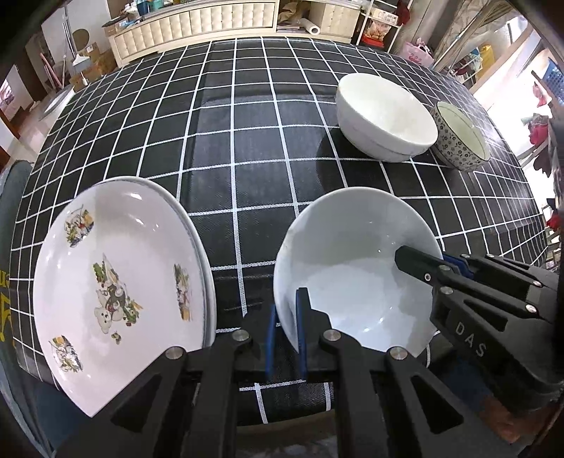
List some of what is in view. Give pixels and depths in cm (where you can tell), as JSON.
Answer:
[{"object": "cream sideboard", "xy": [197, 21]}, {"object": "plain white deep bowl", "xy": [352, 260], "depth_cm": 14.5}, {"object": "patterned bowl", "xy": [458, 140], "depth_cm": 16.4}, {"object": "large white bowl", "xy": [384, 116], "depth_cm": 20.0}]

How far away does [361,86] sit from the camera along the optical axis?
175 mm

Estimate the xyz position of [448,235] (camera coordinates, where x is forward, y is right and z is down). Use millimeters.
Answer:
(183, 175, -2)

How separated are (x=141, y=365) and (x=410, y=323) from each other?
18.2 cm

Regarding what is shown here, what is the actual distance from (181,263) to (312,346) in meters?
0.085

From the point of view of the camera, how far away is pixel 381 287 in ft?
0.464

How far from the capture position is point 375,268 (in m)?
0.145

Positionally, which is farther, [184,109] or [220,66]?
[220,66]

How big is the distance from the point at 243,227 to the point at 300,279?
0.207 feet

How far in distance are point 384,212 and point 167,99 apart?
0.911ft

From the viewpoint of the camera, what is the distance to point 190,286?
10.7cm

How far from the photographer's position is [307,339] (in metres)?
0.079

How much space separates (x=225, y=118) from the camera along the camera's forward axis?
19.8 centimetres

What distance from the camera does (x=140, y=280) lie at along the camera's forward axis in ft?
0.392

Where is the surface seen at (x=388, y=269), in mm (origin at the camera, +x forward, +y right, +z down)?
(142, 75, 24)

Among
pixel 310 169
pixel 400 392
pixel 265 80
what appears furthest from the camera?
pixel 265 80

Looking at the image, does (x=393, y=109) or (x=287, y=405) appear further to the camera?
(x=393, y=109)

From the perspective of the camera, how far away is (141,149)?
0.178 metres
